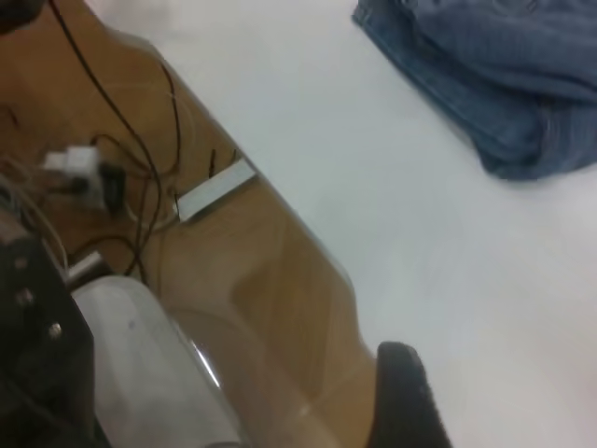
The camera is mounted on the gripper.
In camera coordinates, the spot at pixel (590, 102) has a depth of 0.466 m.
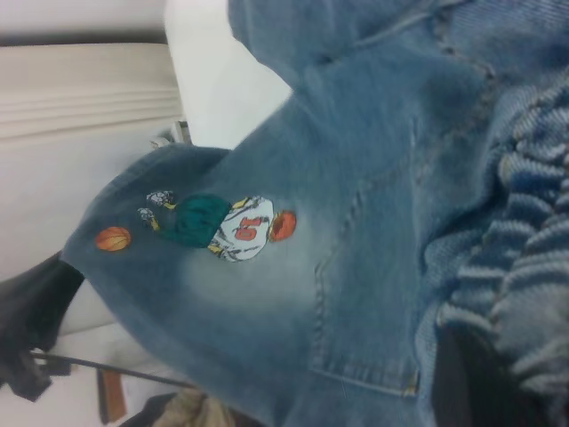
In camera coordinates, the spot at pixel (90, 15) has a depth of 1.001 m.
